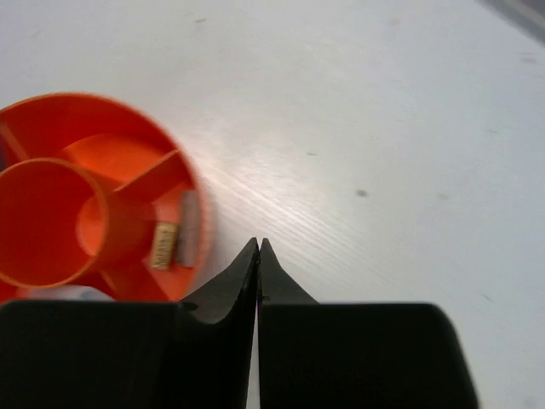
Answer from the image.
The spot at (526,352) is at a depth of 0.288 m.
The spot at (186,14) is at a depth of 0.288 m.
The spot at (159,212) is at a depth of 0.238 m.
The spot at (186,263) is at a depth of 0.228 m.
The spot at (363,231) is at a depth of 0.286 m.
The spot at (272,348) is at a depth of 0.031 m.
